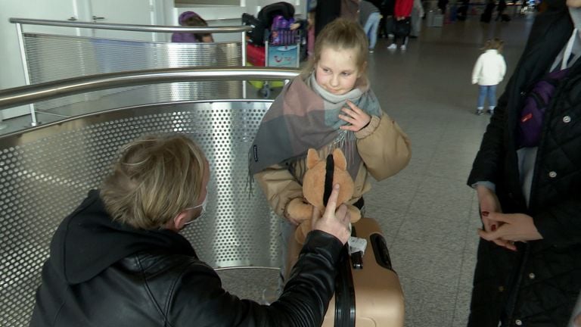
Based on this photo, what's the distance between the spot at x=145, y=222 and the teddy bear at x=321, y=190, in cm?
roughly 49.6 cm
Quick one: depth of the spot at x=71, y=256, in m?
roughly 1.611 m
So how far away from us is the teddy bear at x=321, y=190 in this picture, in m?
roughly 1.832 m
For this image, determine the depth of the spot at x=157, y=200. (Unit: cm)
roughly 163.8 cm
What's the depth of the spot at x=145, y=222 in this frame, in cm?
roughly 164.2 cm
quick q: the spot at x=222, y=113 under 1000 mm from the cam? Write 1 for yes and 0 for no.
0
